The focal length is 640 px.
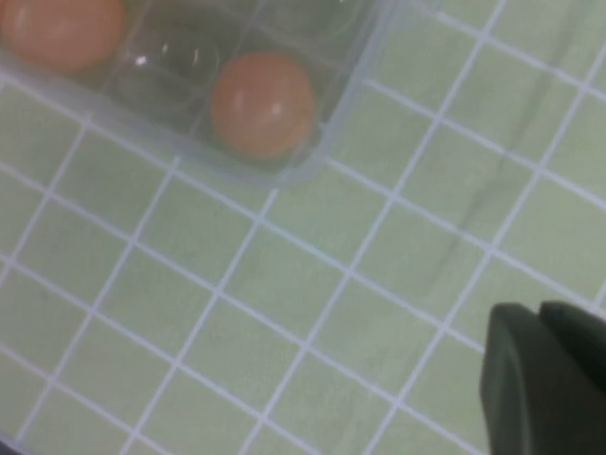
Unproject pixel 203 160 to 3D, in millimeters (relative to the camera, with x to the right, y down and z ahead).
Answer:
(-48, -32, 311)

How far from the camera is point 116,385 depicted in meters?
0.318

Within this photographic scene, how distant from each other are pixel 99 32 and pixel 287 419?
200 mm

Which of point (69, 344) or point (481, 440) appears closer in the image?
point (481, 440)

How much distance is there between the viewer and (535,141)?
290 mm

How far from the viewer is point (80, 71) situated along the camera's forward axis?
315 mm

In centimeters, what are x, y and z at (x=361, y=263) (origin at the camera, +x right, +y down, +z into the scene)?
(2.7, 1.7, 30.1)

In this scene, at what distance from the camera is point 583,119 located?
0.288 meters

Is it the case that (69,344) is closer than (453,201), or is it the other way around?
(453,201)

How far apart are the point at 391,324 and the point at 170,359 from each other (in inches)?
4.27

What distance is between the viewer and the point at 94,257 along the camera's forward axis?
12.59 inches

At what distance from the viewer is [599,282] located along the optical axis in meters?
0.286

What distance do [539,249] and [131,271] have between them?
0.627ft

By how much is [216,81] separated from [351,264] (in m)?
0.104

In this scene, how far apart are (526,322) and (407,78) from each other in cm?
21.0

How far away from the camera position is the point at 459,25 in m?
0.296

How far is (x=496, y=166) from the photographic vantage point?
29.2cm

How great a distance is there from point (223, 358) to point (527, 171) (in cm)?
16.5

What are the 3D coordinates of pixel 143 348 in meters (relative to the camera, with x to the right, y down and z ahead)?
(-0.079, 0.060, 0.316)

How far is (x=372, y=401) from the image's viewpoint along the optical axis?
0.300 metres
